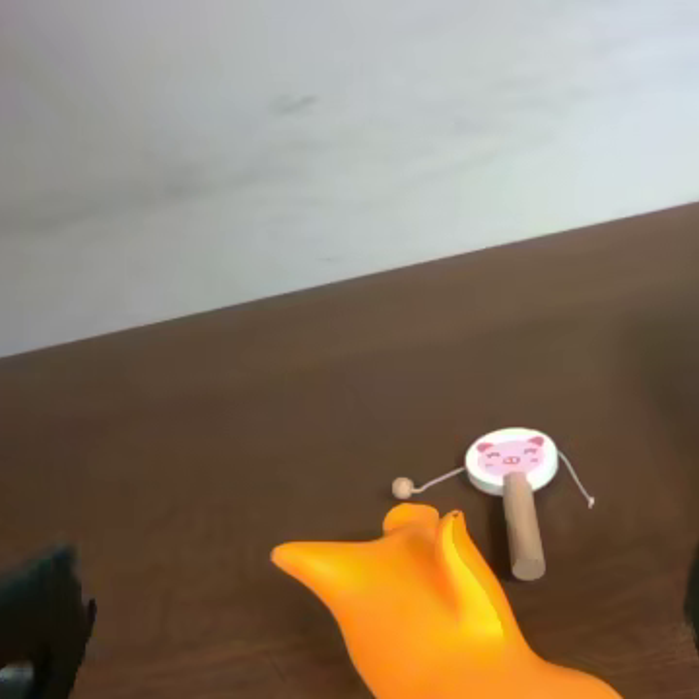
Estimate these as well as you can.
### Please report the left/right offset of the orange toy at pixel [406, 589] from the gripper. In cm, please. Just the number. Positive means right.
+0.5

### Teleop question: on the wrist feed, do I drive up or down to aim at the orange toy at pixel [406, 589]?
down

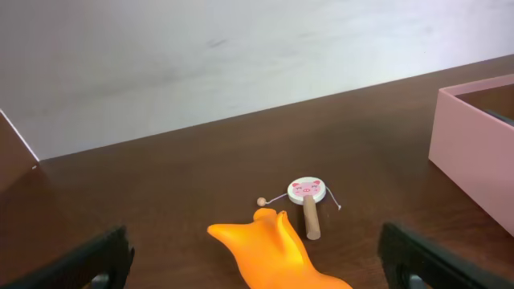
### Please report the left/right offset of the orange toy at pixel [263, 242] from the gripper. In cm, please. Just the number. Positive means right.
+0.5

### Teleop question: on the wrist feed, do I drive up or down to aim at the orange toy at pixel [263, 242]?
down

